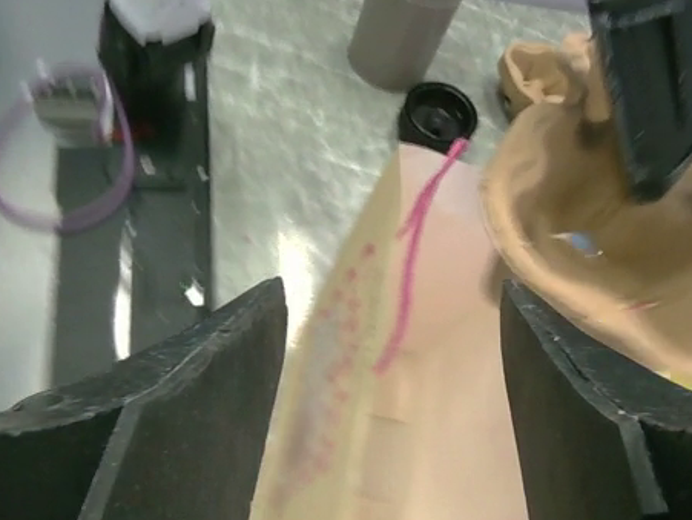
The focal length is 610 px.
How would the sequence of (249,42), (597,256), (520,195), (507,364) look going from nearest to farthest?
(507,364) < (520,195) < (597,256) < (249,42)

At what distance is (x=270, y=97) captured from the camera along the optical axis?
2.254ft

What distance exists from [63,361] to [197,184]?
20.0 centimetres

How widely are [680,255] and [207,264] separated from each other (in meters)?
0.439

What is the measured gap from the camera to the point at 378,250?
1.090 feet

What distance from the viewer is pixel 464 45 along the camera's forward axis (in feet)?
2.650

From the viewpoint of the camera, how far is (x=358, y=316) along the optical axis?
1.104 feet

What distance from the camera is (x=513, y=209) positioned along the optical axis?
0.191m

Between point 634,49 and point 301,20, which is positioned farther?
point 301,20

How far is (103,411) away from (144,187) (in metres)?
0.550

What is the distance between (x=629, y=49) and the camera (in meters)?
0.183

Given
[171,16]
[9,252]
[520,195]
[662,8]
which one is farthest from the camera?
[9,252]

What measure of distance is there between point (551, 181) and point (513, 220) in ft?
0.148

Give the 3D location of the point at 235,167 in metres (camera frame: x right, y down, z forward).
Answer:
(-0.113, -0.096, 0.633)

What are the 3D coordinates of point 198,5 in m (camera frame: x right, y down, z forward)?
(-0.120, -0.208, 0.493)

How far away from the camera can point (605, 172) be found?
22.6 centimetres

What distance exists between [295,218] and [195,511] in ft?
1.754

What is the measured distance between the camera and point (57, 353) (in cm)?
51.0

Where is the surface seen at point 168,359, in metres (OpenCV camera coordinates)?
(-0.027, 0.015, 0.098)

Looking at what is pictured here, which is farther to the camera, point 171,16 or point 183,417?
point 171,16

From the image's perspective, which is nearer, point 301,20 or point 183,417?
point 183,417

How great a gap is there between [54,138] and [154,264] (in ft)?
0.532

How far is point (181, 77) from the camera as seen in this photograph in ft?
1.946
